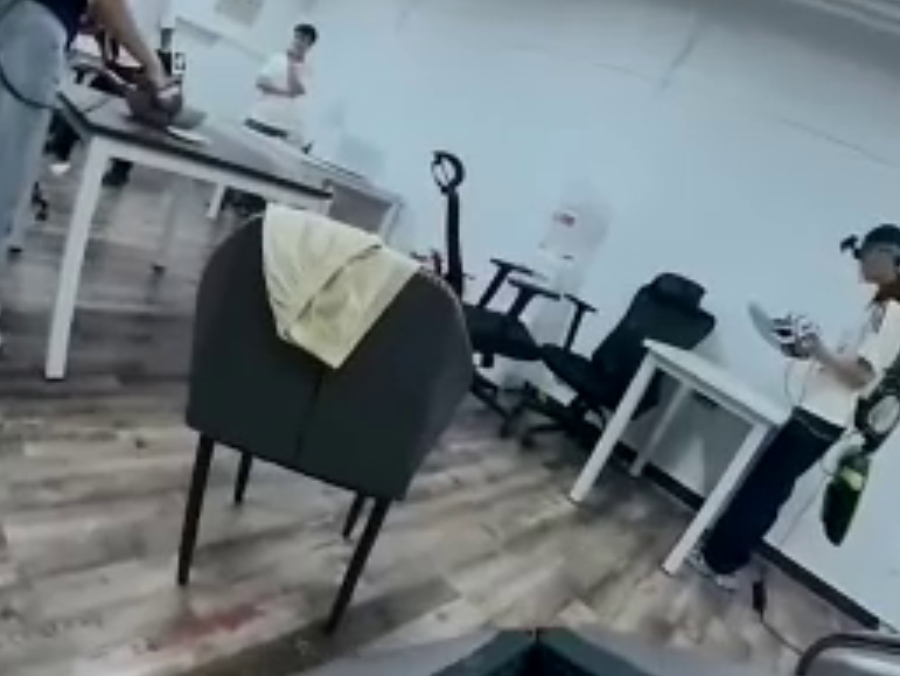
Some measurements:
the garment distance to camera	61.6 centimeters.
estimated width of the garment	17.0 centimeters.
